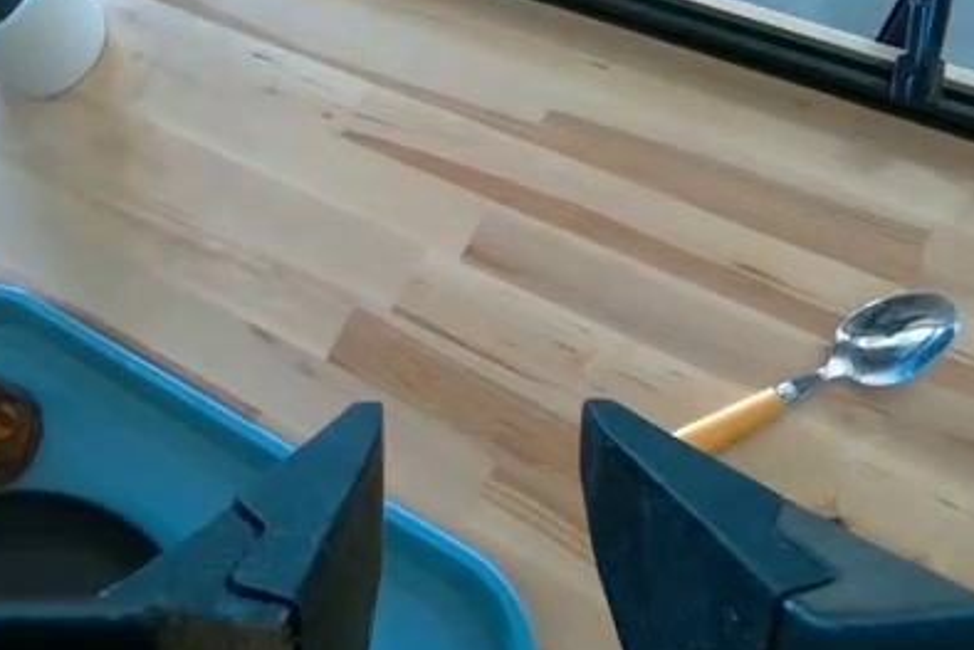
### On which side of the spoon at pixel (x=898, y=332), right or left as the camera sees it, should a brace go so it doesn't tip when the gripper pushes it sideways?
right

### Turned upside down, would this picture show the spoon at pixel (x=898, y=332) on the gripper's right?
no

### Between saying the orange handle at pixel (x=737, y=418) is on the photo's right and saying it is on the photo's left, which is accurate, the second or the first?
the first

